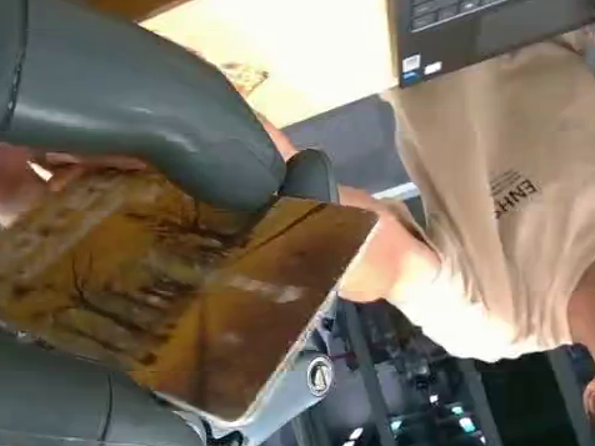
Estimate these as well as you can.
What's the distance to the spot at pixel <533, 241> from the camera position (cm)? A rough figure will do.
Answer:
68 centimeters from the camera.
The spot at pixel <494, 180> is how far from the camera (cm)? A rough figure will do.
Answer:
Roughly 71 centimeters.
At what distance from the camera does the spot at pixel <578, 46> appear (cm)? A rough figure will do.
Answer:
Estimated at 76 centimeters.
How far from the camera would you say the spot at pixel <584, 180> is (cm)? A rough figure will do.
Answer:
68 centimeters, roughly.
